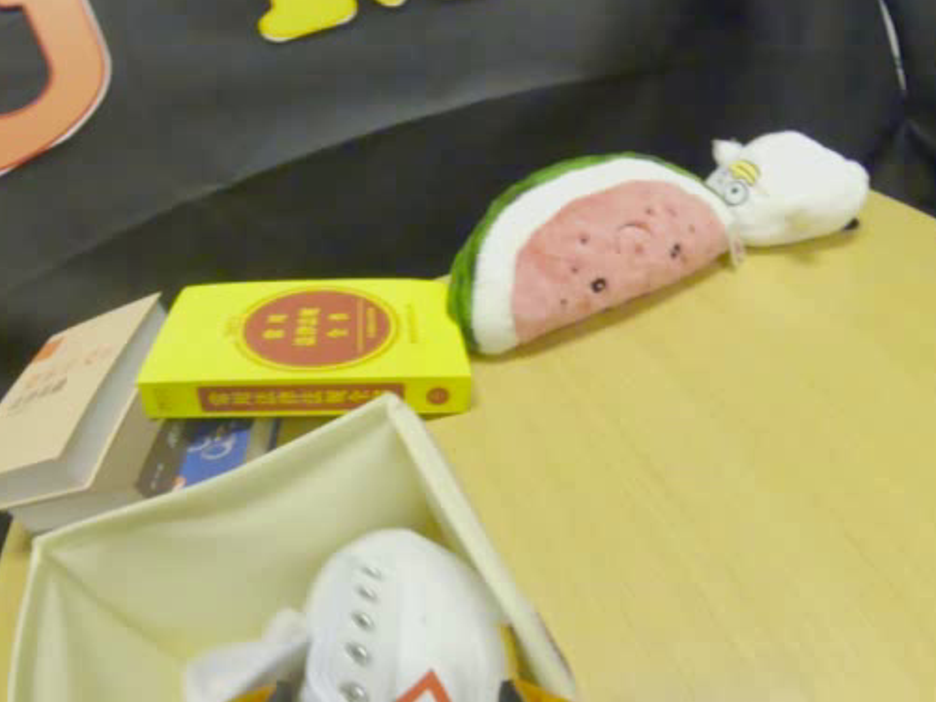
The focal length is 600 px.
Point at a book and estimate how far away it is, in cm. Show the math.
Pixel: (275, 350)
Edges: (151, 350), (463, 345)
Size in pixels = √((463 - 151)² + (350 - 345)²) = 312 px
Real size ≈ 26.1 cm
Depth = focal length · real size / size in pixels = 600 · 26.1 / 312 = 50.2 cm
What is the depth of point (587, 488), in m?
0.391
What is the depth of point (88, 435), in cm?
42.7
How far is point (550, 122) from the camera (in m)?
0.668
